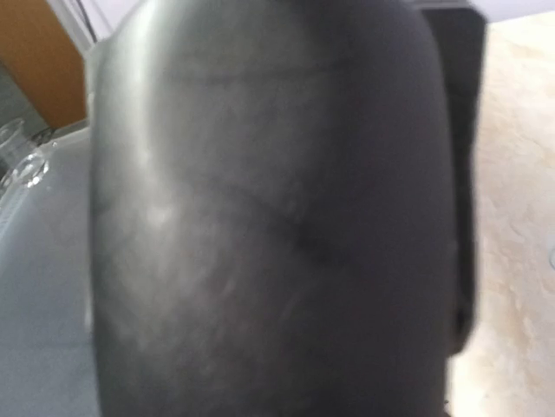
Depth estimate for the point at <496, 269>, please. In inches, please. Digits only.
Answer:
12.3
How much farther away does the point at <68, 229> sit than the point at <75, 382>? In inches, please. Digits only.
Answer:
7.2
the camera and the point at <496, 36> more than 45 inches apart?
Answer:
No.
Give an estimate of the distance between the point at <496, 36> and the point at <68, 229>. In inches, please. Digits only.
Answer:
24.5
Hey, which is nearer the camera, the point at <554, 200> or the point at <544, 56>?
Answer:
point at <554, 200>
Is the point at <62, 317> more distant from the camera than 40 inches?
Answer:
No.
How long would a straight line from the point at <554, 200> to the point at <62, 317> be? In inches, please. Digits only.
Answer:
19.6
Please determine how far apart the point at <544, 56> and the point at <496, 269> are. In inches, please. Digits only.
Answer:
12.1
